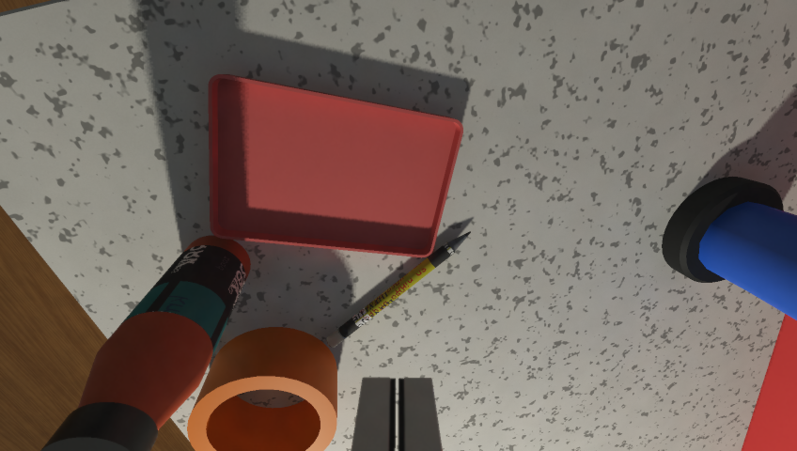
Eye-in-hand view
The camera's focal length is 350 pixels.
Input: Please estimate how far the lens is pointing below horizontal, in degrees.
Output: 65°.
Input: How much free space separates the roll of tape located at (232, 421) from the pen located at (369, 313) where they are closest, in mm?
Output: 7 millimeters.
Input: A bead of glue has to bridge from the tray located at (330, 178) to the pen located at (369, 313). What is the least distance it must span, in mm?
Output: 5 millimeters.
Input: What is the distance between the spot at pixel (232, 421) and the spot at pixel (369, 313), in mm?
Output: 137 millimeters.
